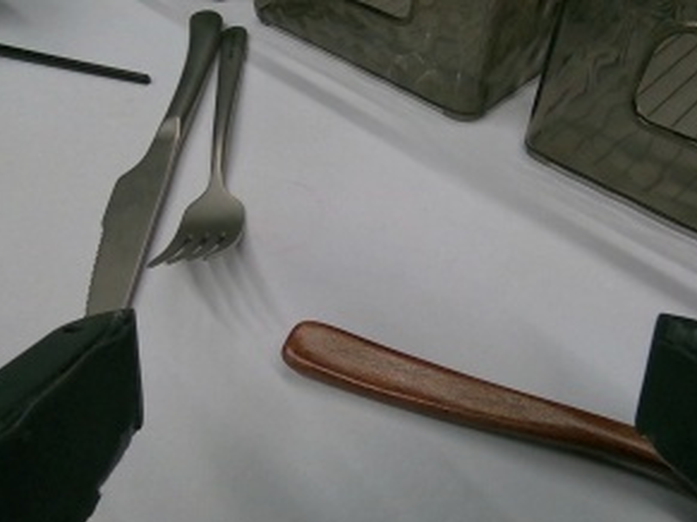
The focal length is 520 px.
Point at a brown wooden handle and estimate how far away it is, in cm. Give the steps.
Position in the image: (334, 355)
Opposite edges: (477, 427), (491, 384)
Size in pixels = sqrt((491 - 477)**2 + (427 - 384)**2) = 45 px
Physical size ~ 1.2 cm
Distance = focal length * physical size / size in pixels = 520 * 1.2 / 45 = 13.9 cm
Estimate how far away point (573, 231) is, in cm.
17.8
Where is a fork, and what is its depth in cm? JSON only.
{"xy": [209, 231], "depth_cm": 18.2}
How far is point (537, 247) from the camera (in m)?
0.174
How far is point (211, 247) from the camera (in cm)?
17.8
